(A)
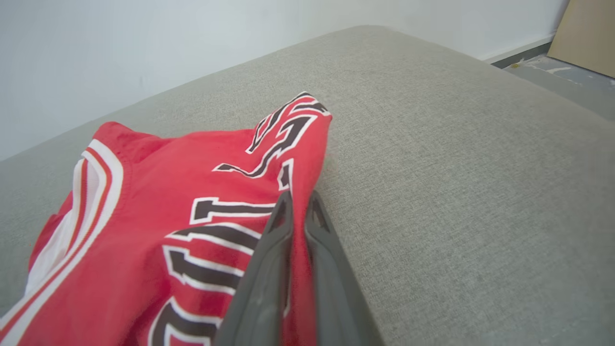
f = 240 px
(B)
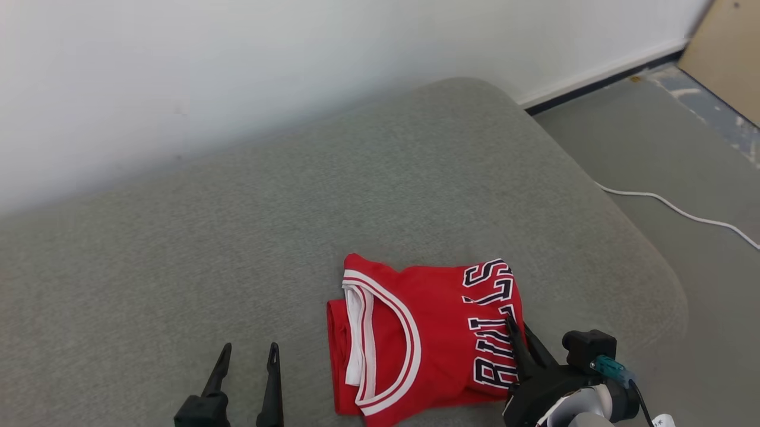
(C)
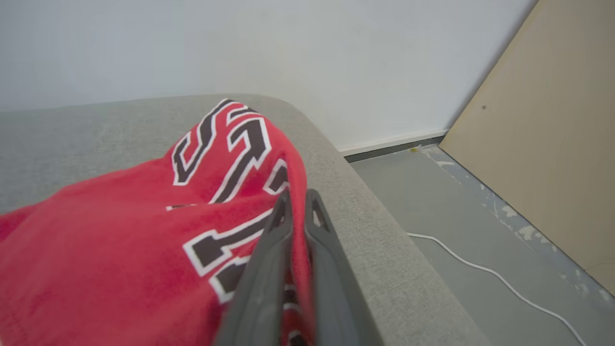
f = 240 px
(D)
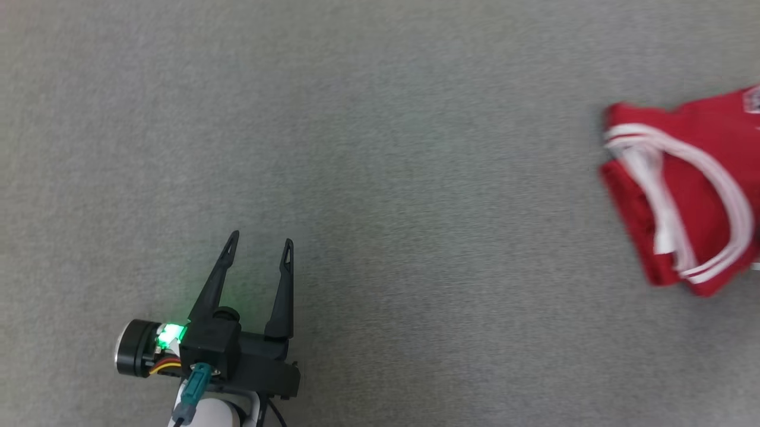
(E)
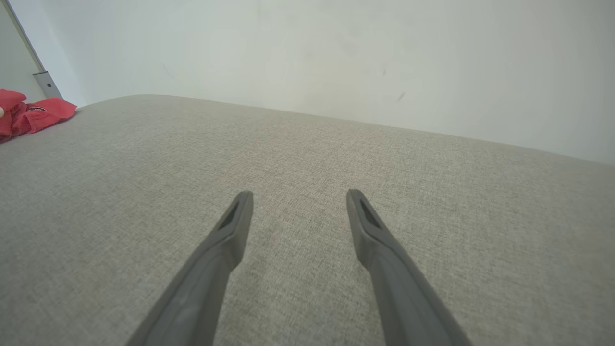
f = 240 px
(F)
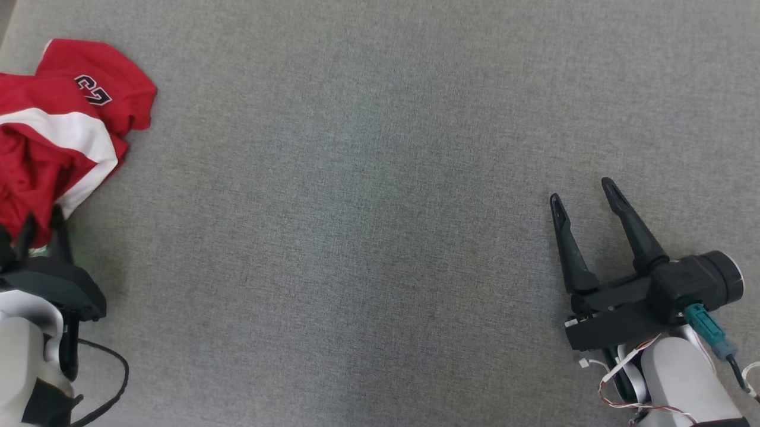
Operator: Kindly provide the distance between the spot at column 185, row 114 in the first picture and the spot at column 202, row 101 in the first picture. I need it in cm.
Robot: Roughly 3.0 centimetres.
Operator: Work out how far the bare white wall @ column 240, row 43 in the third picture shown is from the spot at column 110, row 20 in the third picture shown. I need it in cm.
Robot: Roughly 17.1 centimetres.
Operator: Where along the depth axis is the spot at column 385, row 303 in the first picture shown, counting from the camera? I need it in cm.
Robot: Roughly 11.4 centimetres.
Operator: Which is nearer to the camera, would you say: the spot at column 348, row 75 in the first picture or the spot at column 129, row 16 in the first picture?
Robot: The spot at column 348, row 75 in the first picture.
